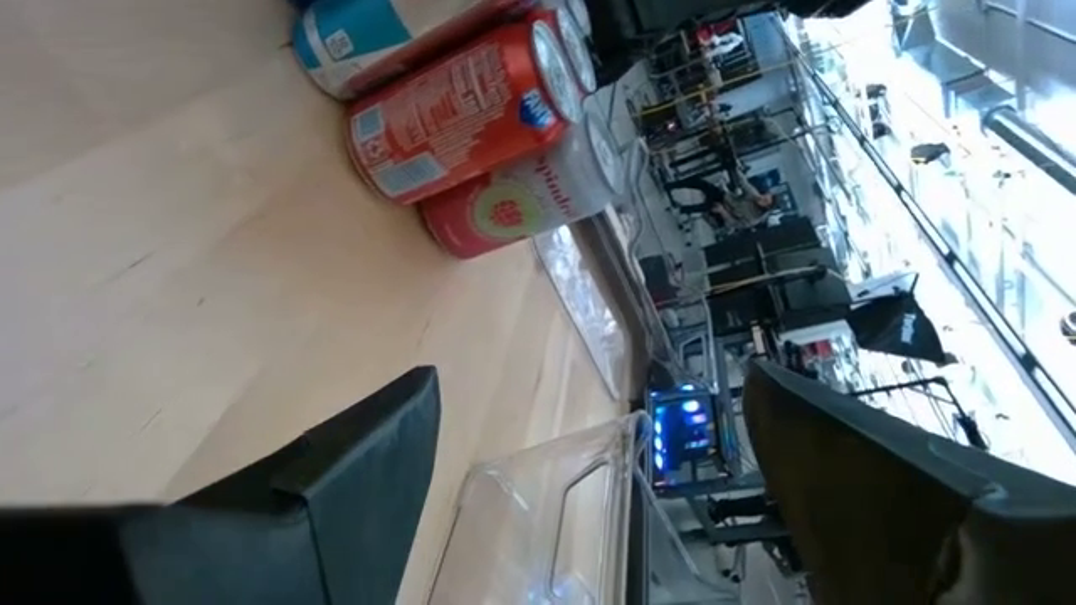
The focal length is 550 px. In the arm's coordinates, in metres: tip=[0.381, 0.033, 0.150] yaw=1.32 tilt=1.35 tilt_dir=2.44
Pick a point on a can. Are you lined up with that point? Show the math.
Can: pixel (488, 106)
Where the gripper would land if it went straight down: (117, 511)
Error right in the image ≈ 0.025 m
Error up in the image ≈ 0.186 m
Image right, in the arm's axes = (cos(yaw), sin(yaw)) = (cos(1.32), sin(1.32)) = (0.248, 0.969)
Image up, in the arm's axes = (-sin(yaw), cos(yaw)) = (-0.969, 0.248)
Move = error right · image right + error up · image up = 0.025 · (0.248, 0.969) + 0.186 · (-0.969, 0.248) = (-0.174, 0.070) m
New position = tip + move = (0.381, 0.033) + (-0.174, 0.070) = (0.207, 0.103) m
Length of the move = √((-0.174)² + 0.070²) = 0.188 m
Lined up (within 0.02 m)? 0.188 ≥ 0.02, so no
